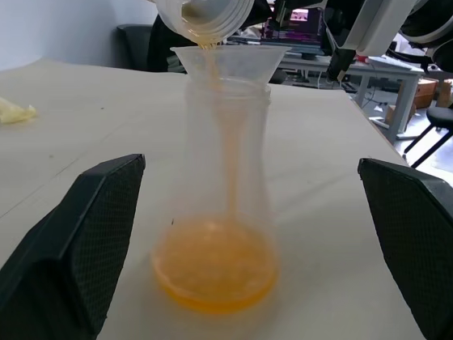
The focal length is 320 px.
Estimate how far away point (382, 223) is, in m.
0.087
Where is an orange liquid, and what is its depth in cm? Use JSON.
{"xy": [214, 263], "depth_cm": 21.5}
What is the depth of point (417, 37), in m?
0.286
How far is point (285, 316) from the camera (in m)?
0.184
